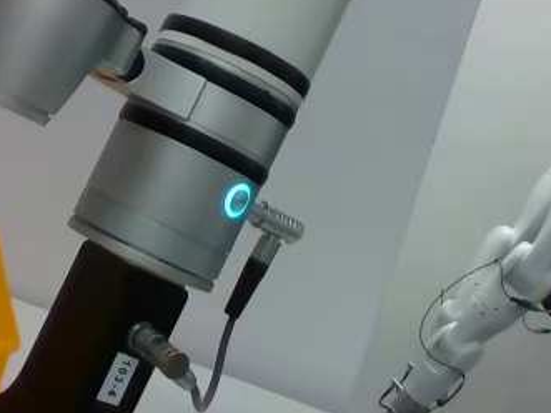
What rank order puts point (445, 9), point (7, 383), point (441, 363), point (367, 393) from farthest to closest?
1. point (367, 393)
2. point (441, 363)
3. point (445, 9)
4. point (7, 383)

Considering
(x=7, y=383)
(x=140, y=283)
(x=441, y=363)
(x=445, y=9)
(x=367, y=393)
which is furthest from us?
(x=367, y=393)

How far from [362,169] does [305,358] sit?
16.3 centimetres

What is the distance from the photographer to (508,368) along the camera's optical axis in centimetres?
260.5

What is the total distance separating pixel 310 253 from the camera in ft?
2.731

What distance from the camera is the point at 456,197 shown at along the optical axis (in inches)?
104.08

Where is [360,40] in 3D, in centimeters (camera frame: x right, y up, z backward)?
(6.8, 13.3, -82.1)

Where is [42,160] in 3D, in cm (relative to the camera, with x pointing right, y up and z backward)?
(-20.2, 4.0, -87.3)

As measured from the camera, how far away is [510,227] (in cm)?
261.7

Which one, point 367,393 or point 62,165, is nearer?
point 62,165

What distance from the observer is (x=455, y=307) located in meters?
2.067

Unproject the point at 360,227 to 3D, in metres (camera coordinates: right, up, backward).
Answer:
(0.069, -0.017, -0.828)

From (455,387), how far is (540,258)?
0.308 m

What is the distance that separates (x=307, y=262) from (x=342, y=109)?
0.128 metres

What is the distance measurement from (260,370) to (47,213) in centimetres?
22.9

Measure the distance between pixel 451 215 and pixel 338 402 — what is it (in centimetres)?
186.5

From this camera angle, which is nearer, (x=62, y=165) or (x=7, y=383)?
(x=7, y=383)

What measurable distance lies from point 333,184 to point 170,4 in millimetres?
204

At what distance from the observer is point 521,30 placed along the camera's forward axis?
2.583 metres

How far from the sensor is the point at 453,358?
199.1cm

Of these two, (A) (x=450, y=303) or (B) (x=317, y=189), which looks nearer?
(B) (x=317, y=189)

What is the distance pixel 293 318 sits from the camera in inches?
32.90

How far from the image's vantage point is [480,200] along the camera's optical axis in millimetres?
2638
